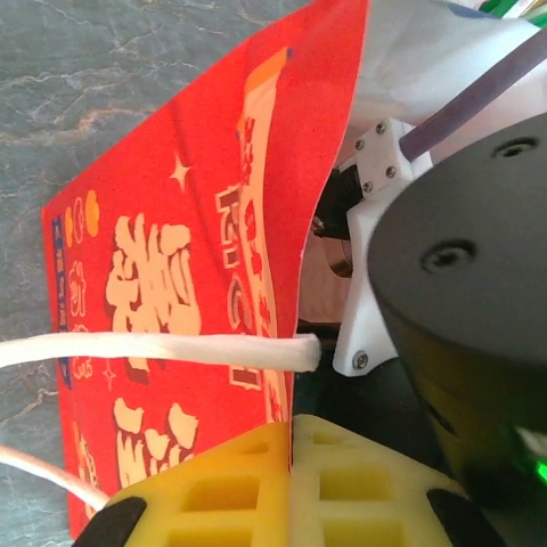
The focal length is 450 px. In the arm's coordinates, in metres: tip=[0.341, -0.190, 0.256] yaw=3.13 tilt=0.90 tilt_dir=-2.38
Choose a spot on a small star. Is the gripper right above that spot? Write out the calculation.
Small star: pixel (109, 381)
Spot straight below the gripper: (39, 371)
Offset right in the picture ~ 0.005 m
Offset up in the picture ~ 0.003 m
Picture right, in the arm's axes = (cos(yaw), sin(yaw)) = (cos(3.13), sin(3.13)) = (-1.000, 0.012)
Picture up, in the arm's axes = (-sin(yaw), cos(yaw)) = (-0.012, -1.000)
Move = offset right * picture right + offset up * picture up = 0.005 * (-1.000, 0.012) + 0.003 * (-0.012, -1.000) = (-0.005, -0.003) m
Target = tip + move = (0.341, -0.190) + (-0.005, -0.003) = (0.336, -0.193) m
Length of the move = sqrt((-0.005)**2 + (-0.003)**2) = 0.006 m
Lined up (within 0.02 m)? 0.006 < 0.02, so yes
